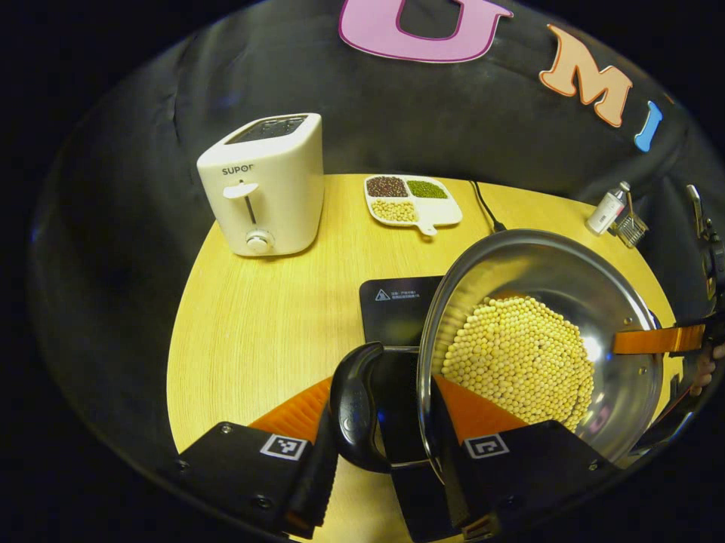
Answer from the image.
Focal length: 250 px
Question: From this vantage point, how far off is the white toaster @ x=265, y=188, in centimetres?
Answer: 21.1 centimetres

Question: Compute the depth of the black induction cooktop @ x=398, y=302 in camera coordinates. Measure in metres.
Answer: 0.206 metres

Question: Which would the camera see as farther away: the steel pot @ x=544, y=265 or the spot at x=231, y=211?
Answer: the spot at x=231, y=211

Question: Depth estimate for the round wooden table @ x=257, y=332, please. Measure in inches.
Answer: 8.6 inches

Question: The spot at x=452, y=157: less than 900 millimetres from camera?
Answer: yes

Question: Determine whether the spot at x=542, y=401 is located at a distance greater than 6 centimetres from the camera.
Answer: yes

